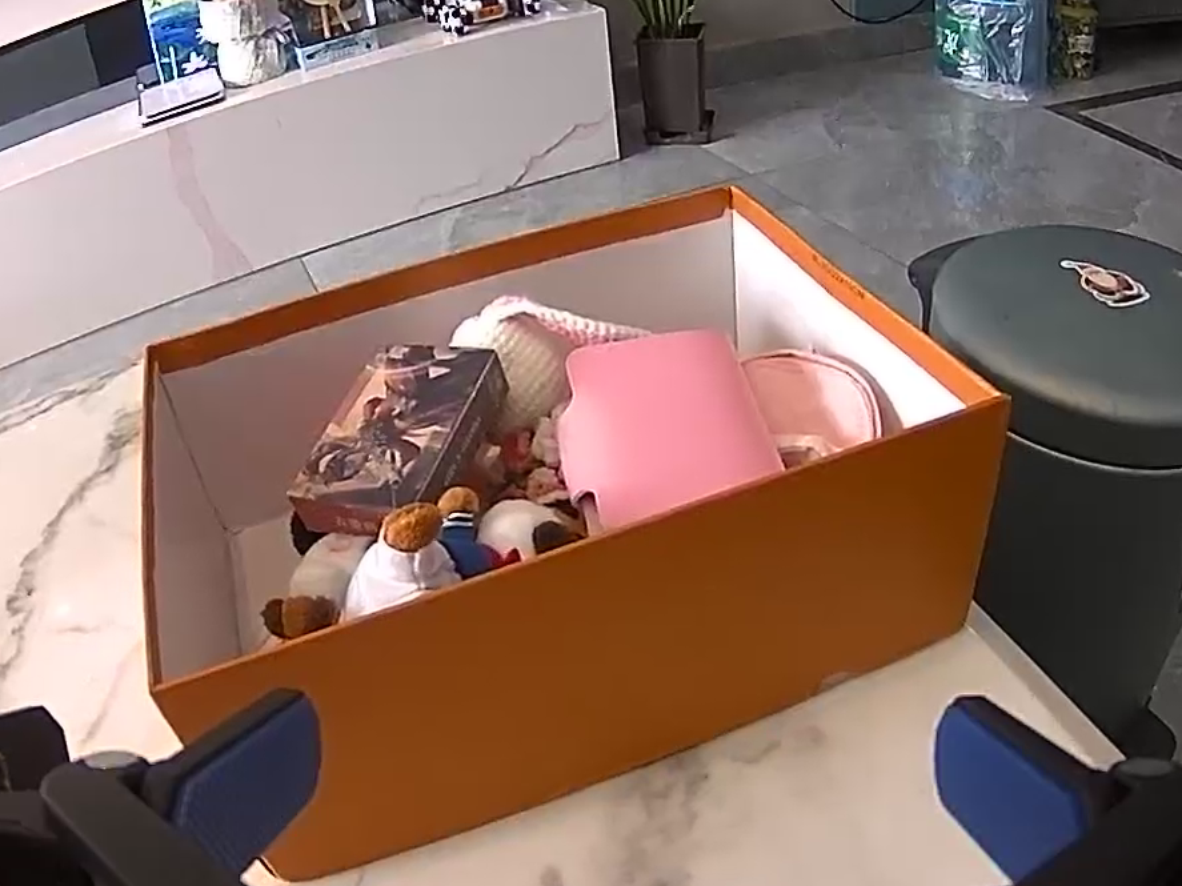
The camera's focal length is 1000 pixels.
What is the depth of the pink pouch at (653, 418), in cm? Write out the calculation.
Actual size ≈ 7.9 cm
Endpoints: (559, 451), (747, 387)
Size in pixels = sqrt((747 - 559)^2 + (451 - 387)^2) = 199 px
Depth = focal length * actual size / size in pixels = 1000 * 7.9 / 199 = 39.7 cm
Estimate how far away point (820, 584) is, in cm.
34.6
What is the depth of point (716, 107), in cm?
205.5
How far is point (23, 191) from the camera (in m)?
1.357
